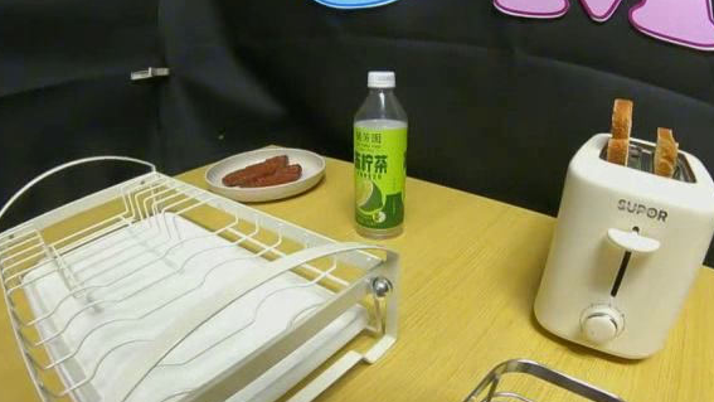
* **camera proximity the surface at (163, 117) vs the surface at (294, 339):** the surface at (294, 339)
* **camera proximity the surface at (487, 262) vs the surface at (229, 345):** the surface at (229, 345)
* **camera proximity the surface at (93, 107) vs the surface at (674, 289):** the surface at (674, 289)
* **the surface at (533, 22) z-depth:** 50.9 centimetres
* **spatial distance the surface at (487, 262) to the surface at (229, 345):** 26.8 centimetres
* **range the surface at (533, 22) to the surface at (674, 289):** 47.2 centimetres
